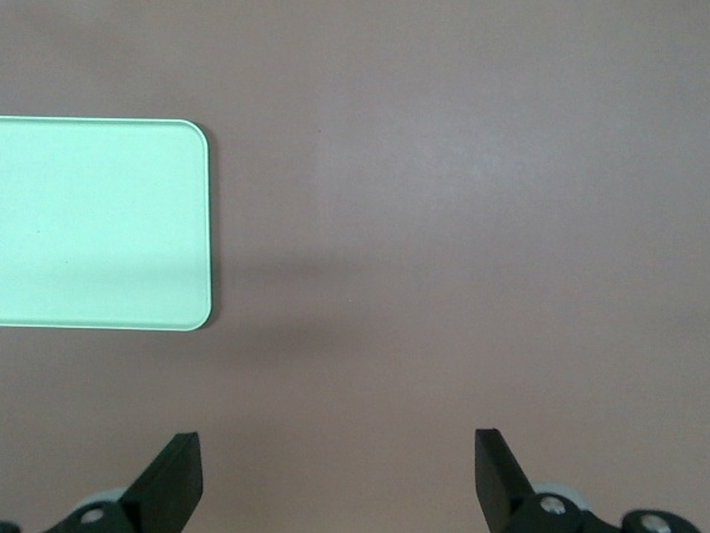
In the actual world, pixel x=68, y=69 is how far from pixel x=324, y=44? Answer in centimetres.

That's roughly 32.0 centimetres.

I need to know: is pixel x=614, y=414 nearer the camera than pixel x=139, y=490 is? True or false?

False

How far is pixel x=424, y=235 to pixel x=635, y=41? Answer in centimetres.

Approximately 34.1 centimetres.

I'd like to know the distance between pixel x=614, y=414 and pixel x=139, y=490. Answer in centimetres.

Roughly 64.4 centimetres.

